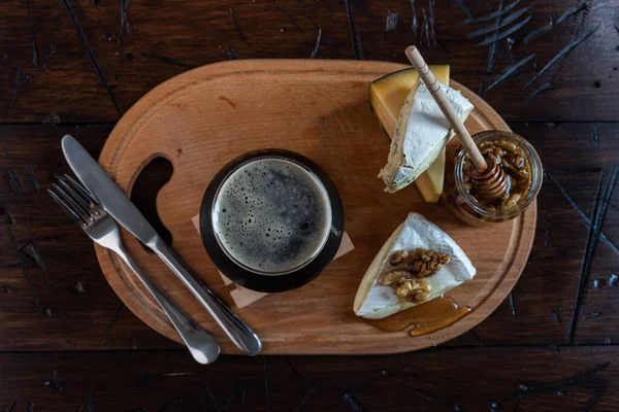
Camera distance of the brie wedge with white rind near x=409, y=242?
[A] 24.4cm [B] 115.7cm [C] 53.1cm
C

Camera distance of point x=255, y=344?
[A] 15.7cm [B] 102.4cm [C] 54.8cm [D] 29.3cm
C

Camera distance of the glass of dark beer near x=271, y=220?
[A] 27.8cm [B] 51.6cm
B

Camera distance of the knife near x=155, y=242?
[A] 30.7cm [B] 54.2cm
B

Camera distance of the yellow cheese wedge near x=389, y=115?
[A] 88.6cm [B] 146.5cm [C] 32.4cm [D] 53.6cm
D

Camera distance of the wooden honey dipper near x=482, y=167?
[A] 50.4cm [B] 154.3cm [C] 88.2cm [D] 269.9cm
A

